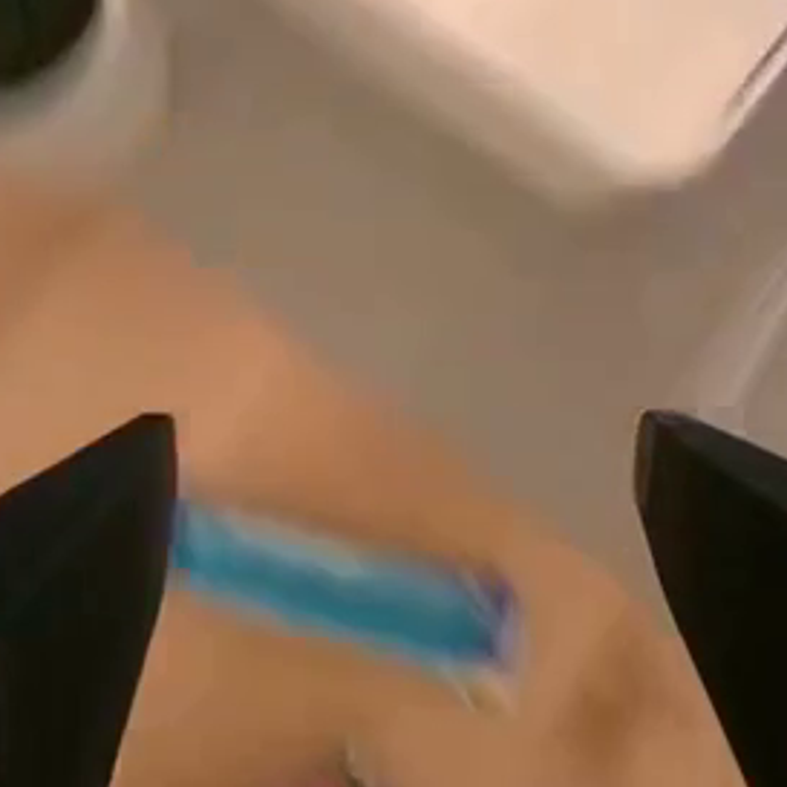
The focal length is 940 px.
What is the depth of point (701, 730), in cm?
32.1
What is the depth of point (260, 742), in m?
0.328
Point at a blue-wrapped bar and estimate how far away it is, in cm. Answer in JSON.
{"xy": [341, 586], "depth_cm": 32.5}
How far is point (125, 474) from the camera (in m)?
0.088
